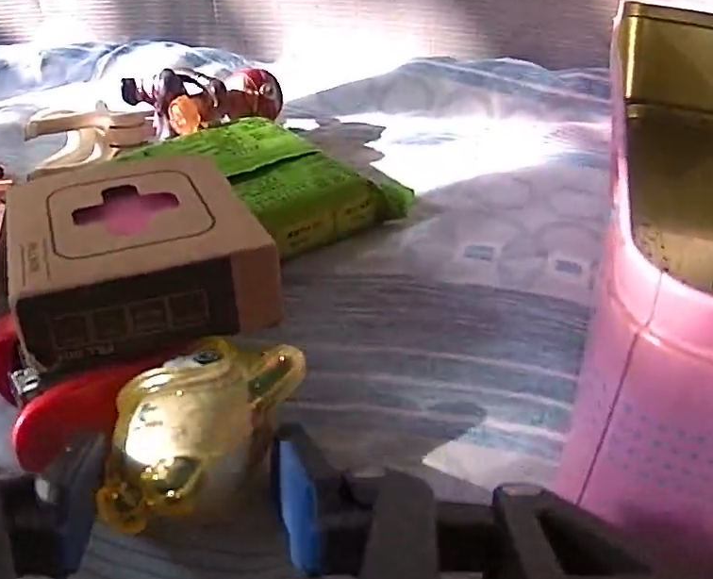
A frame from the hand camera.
Q: How far off is the red lighter seen at (x=50, y=417) from whoever took this picture? A rough figure will do. Reply in plain English.
A: 146 millimetres.
Q: Which is the more distant of the cardboard box seen at (x=126, y=248) and the green packet seen at (x=295, y=182)? Reply in plain English.
A: That would be the green packet.
Q: What depth would a depth sensor at the camera report for the point at (x=257, y=39)? A rough figure will do. Reply in plain English.
A: It's about 414 millimetres away.
Q: Tell me how far into the scene the point at (x=386, y=89) sits, measured from the camera. A rough figure will do. Reply in plain English.
A: Close to 365 millimetres.
Q: Which of the point at (x=389, y=176) or the point at (x=568, y=84) is the shorter distance from the camera? Reply in plain English.
A: It looks like the point at (x=389, y=176) is nearer.
Q: What distance is the point at (x=204, y=116) from the camera at? A rough figure will do. Reply in plain English.
A: Roughly 274 millimetres.
Q: farther from camera: the point at (x=455, y=275) or the point at (x=466, y=428)? Reply in plain English.
A: I'd go with the point at (x=455, y=275).
